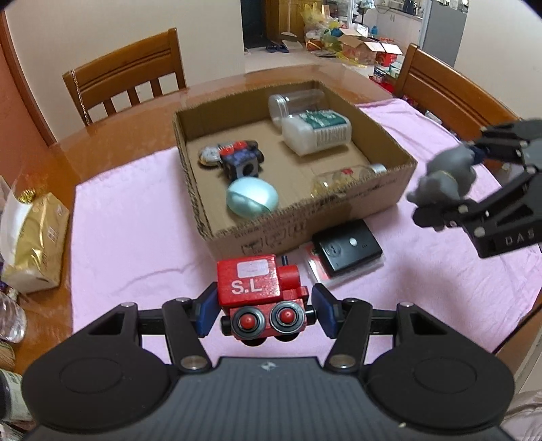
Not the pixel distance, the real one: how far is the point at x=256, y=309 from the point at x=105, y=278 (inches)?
9.2
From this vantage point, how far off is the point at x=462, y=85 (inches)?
15.8
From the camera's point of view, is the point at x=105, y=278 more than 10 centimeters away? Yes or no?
Yes.
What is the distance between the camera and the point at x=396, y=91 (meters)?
0.572
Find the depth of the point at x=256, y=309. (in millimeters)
124
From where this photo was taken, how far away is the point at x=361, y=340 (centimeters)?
7.0
